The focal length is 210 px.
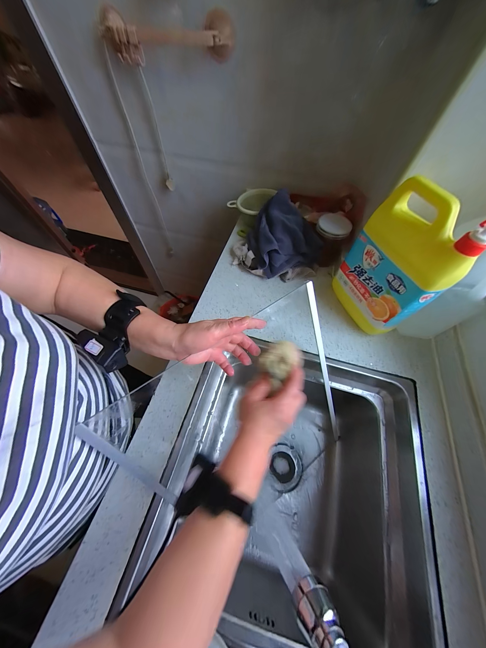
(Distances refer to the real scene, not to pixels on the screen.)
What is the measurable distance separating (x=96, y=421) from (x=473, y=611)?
0.553 metres

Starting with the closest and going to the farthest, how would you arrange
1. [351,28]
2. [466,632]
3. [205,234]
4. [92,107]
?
[466,632], [351,28], [92,107], [205,234]

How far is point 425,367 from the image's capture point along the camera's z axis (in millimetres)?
448

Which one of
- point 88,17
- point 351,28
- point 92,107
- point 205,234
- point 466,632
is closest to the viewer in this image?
point 466,632

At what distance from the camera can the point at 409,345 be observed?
47.5cm

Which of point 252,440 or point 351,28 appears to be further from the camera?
point 351,28

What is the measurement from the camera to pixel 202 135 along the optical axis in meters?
0.616

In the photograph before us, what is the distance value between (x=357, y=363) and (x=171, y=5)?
2.569ft

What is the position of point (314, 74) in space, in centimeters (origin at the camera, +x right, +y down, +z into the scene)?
(19.3, -67.1, 56.0)

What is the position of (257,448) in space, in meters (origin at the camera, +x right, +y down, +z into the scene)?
(0.019, 0.162, 0.271)

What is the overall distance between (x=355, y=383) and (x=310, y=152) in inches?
33.96

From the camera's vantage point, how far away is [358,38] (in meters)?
0.462

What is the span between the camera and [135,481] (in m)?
0.345

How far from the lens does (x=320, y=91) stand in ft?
2.009

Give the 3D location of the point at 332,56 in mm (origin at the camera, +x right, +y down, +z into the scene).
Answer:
(216, -647, 503)

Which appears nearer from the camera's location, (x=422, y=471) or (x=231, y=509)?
(x=231, y=509)

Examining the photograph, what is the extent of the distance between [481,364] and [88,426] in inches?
25.78

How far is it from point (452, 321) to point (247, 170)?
68.5 cm

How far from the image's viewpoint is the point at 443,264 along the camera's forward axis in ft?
1.012

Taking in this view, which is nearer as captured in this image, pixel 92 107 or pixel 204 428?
pixel 204 428

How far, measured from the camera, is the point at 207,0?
40.4 cm

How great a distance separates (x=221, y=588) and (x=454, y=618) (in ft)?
1.140

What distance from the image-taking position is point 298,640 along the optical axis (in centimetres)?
30.7
